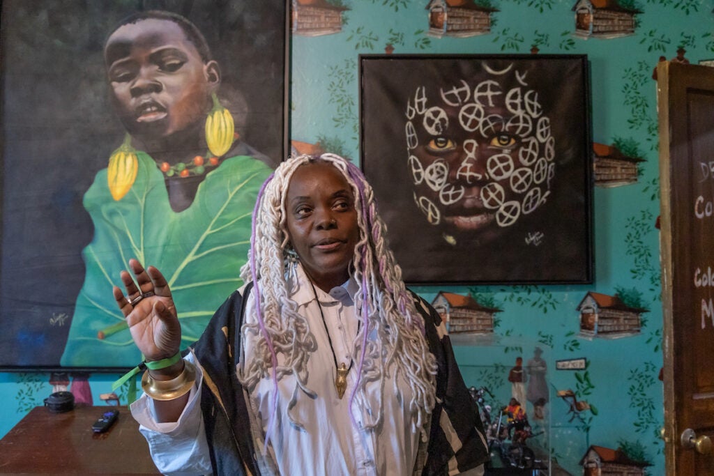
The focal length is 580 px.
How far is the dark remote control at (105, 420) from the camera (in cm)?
170.9
